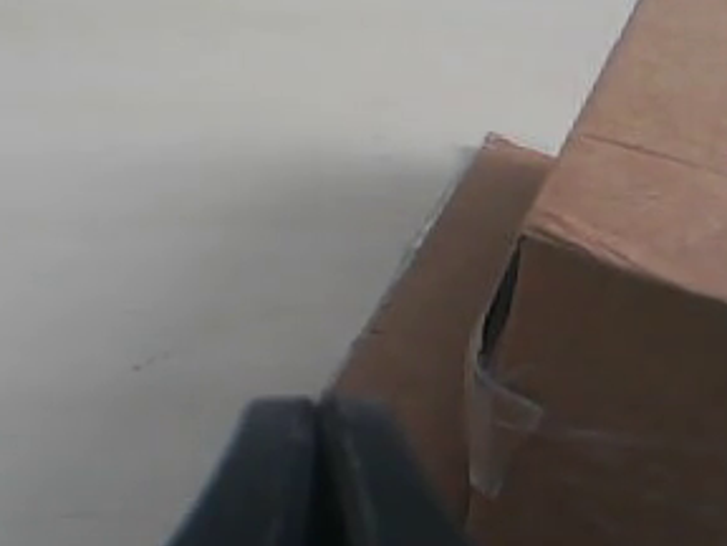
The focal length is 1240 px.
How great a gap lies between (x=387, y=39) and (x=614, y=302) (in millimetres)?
308

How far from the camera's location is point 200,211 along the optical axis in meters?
0.441

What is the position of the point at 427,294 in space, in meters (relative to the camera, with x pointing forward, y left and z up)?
(0.409, -0.021, -0.007)

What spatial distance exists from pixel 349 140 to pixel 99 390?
158 millimetres

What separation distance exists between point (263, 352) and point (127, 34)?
0.208 meters

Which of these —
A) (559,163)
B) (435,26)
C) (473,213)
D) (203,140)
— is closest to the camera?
(559,163)

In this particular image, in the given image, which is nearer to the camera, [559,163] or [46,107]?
[559,163]

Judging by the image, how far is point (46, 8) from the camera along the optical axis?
1.801ft

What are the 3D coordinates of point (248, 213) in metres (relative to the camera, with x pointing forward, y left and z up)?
(0.442, 0.041, 0.021)

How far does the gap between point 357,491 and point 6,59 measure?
1.486 feet

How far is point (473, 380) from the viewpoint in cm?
29.2

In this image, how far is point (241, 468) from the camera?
0.101 meters

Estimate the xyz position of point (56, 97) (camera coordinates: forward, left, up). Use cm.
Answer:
(49.3, 12.4, 7.1)

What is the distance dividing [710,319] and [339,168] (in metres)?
0.231

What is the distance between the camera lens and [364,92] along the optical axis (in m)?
0.512

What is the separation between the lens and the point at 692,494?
0.286 m

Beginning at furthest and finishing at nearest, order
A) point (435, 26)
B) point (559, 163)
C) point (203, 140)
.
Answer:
point (435, 26) > point (203, 140) > point (559, 163)

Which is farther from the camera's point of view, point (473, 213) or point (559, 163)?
point (473, 213)

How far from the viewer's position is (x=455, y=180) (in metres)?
0.465

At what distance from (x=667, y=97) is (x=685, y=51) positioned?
26 mm

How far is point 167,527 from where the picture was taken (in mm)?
337

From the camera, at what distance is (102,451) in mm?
355
